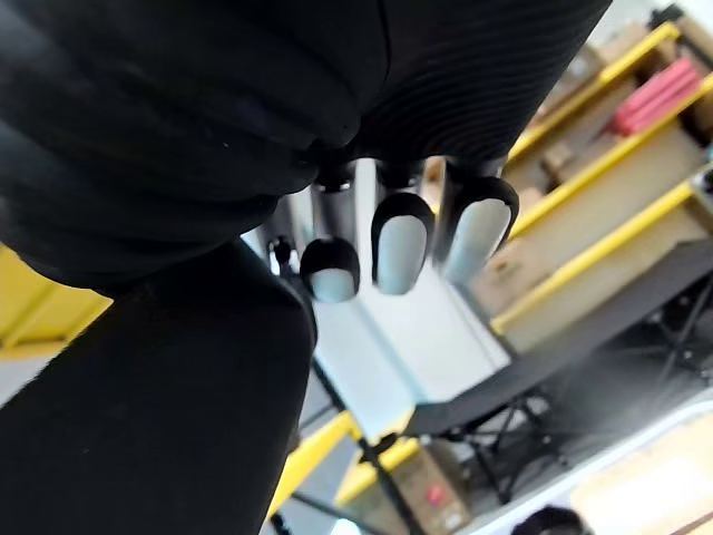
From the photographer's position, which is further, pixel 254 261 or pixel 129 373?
pixel 254 261

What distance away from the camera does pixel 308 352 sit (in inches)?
4.05

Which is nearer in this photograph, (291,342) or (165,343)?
(165,343)

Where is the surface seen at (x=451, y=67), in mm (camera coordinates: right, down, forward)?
(19, -40, 64)

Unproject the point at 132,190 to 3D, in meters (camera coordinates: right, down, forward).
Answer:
(-0.039, -0.016, 0.061)

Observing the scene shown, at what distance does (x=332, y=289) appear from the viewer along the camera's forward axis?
11.7 cm

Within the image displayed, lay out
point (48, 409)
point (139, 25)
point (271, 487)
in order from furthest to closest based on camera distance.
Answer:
point (271, 487) > point (48, 409) > point (139, 25)

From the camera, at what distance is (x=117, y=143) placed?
0.172ft

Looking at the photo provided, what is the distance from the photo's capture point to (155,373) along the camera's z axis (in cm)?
7.1

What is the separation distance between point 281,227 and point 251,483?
0.076 meters

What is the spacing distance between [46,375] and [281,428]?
5.2cm

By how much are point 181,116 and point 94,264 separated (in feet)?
0.148

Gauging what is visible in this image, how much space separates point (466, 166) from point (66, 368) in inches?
4.20

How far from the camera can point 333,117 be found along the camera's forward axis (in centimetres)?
6.4

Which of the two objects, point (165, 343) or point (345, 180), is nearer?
point (165, 343)

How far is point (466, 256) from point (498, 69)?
0.205 ft

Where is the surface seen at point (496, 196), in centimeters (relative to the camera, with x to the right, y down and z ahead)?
(4.3, -2.5, 9.9)

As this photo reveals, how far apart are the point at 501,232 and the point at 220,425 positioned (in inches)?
3.87

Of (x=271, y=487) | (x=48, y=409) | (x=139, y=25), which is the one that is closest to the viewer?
(x=139, y=25)

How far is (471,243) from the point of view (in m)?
0.112

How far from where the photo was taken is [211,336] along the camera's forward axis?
8.0cm

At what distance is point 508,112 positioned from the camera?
7.7 cm

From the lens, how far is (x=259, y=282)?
3.87 inches
